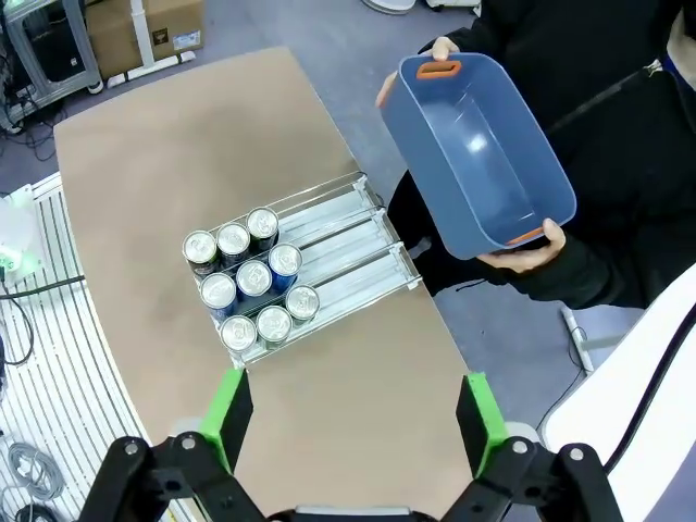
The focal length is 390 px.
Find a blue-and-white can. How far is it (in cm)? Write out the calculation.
Location: (286, 256)
Edge pixels: (270, 268), (300, 268)
Apparent span = 300 - 270 = 30 px
Physical span: about 4.5 cm
Depth = focal length * physical span / apparent span = 390 * 4.5 / 30 = 58.5 cm
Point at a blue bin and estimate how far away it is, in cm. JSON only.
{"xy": [486, 171], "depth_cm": 56.0}
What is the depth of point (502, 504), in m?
0.07
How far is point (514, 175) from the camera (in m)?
0.55
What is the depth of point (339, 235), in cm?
75.1
